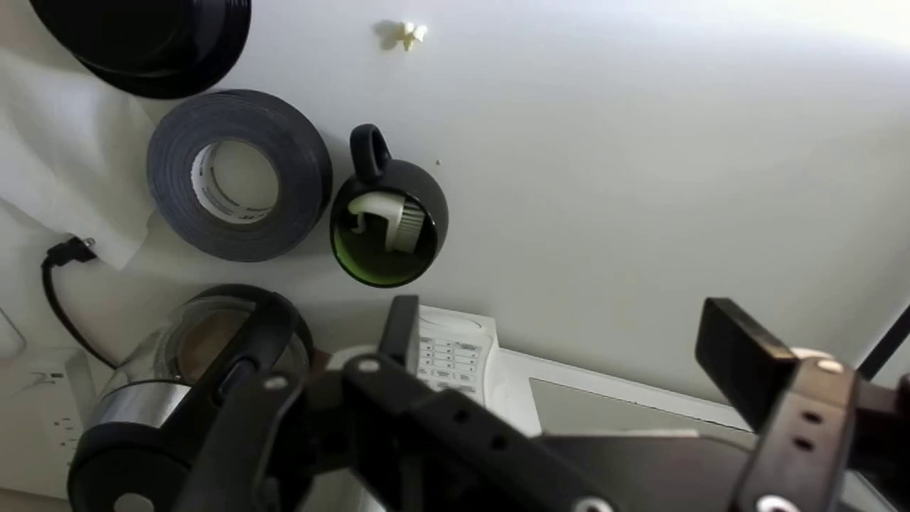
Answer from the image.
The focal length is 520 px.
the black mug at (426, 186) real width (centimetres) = 9.6
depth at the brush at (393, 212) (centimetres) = 42.5
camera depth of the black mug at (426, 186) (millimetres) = 440
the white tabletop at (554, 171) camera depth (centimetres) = 51.7
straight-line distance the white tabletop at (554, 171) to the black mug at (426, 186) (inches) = 5.8
